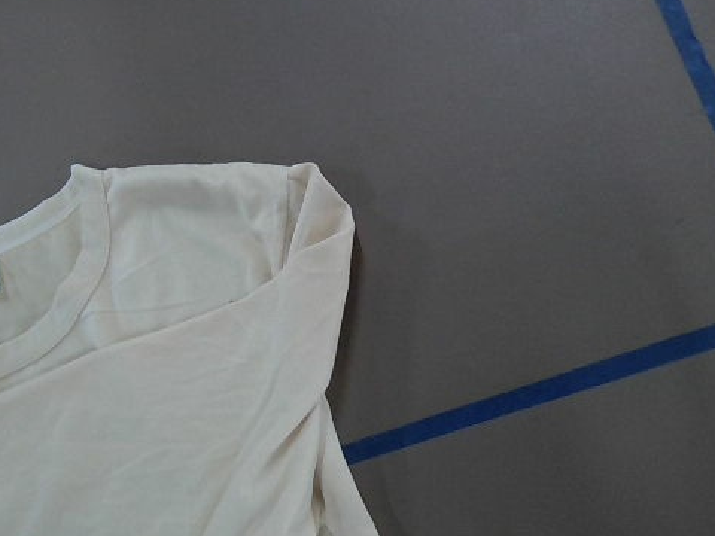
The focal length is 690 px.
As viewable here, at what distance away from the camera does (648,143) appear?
1.019 feet

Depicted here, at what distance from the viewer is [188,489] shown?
0.350 metres

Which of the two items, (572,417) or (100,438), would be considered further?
(100,438)

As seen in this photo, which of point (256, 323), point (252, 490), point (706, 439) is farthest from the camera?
point (256, 323)

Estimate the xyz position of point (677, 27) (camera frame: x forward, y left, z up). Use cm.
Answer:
(31.1, -14.8, 11.1)

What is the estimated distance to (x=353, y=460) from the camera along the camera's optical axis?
1.108 ft

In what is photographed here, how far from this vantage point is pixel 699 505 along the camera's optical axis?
294 mm

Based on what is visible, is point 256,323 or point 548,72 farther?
point 256,323

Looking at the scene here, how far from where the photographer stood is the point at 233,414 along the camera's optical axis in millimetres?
354

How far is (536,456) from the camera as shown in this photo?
0.315 m

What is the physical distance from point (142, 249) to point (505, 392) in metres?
0.209

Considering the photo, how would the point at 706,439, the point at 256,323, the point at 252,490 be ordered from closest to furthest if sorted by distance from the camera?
the point at 706,439 → the point at 252,490 → the point at 256,323

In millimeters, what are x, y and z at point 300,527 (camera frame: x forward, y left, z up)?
(320, 26, -118)

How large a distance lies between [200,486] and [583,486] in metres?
0.183

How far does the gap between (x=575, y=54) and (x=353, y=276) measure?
0.152 meters

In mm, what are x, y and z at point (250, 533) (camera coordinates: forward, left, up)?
(328, 49, -124)

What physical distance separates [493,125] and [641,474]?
172 mm

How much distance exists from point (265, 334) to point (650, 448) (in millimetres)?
187

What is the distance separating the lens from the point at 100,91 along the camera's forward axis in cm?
40.0

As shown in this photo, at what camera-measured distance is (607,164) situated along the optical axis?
12.42 inches

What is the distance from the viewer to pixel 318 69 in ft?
1.187

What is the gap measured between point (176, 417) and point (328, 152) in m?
0.158

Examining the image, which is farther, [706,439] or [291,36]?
[291,36]
